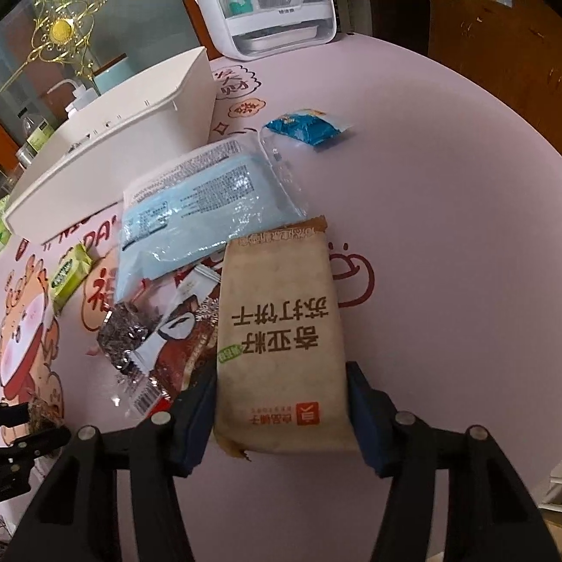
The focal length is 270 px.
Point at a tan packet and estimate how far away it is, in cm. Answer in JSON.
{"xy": [282, 399], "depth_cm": 9.9}
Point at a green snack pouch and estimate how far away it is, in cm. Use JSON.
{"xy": [75, 266], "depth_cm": 19.3}
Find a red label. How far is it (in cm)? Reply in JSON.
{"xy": [306, 410], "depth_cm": 9.6}
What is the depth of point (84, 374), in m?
0.164
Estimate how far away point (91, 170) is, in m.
0.182
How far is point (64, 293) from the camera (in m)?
0.193
